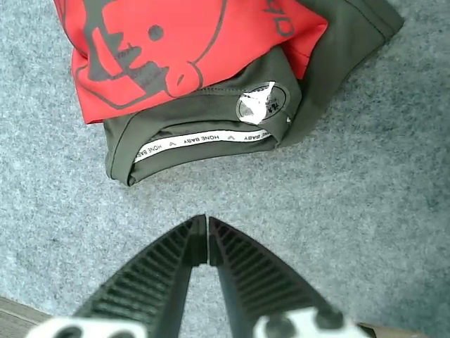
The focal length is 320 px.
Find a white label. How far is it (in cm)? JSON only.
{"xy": [158, 146], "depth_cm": 23.5}
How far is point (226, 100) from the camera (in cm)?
21.9
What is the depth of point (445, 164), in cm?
23.0
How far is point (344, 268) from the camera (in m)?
0.251
